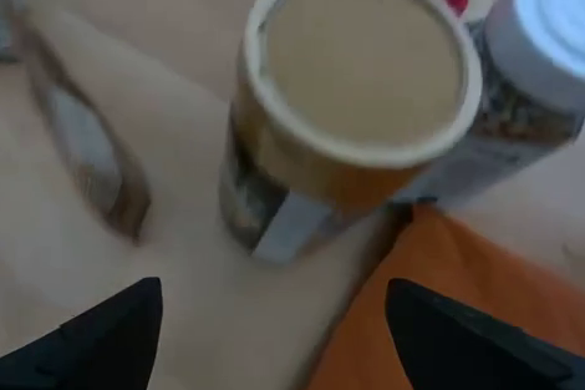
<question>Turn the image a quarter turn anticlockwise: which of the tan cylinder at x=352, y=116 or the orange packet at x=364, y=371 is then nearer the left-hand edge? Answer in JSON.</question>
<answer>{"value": "the tan cylinder"}</answer>
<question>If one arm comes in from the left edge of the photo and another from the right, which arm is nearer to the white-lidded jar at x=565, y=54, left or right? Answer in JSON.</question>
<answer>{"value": "right"}</answer>
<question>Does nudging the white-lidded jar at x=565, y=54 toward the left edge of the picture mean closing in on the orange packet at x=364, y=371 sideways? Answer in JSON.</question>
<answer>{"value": "yes"}</answer>
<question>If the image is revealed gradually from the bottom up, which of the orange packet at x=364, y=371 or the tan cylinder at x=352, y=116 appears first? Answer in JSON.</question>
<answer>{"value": "the orange packet"}</answer>
